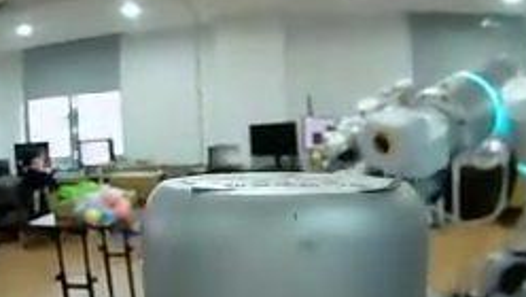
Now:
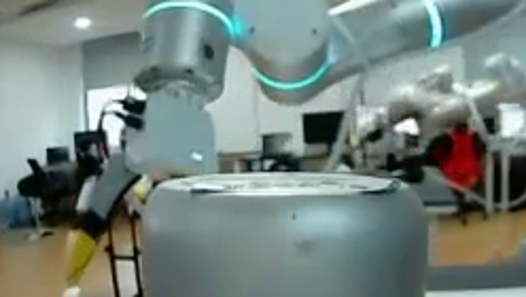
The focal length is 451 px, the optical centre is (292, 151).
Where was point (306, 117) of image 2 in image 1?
[253, 129]
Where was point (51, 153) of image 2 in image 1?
out of view
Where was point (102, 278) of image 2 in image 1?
out of view
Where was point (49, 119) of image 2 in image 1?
out of view
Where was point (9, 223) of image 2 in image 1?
out of view
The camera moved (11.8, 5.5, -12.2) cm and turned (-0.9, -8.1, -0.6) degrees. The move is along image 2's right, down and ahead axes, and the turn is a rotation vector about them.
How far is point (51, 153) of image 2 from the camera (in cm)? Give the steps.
Same point in image 1: out of view, so can't triangulate
Estimated depth ~ 514.6 cm
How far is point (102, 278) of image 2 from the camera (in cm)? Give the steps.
Same point in image 1: out of view, so can't triangulate
Estimated depth ~ 303.8 cm
